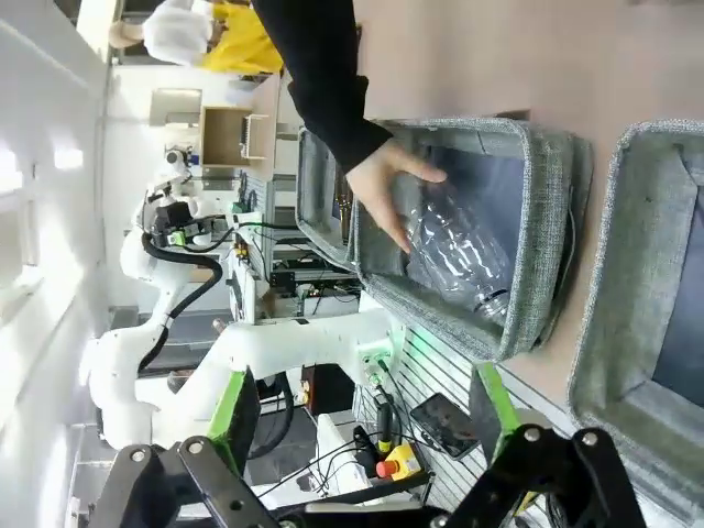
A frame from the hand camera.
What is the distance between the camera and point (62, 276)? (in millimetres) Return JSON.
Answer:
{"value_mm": 2960}
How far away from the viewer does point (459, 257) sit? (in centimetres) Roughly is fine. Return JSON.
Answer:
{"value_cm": 50}
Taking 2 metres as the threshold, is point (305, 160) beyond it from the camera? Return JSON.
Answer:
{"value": false}
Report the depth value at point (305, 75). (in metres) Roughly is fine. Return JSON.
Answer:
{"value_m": 0.42}
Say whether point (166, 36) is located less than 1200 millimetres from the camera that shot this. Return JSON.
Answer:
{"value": false}
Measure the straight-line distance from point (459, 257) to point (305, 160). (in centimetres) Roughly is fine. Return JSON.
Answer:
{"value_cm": 48}
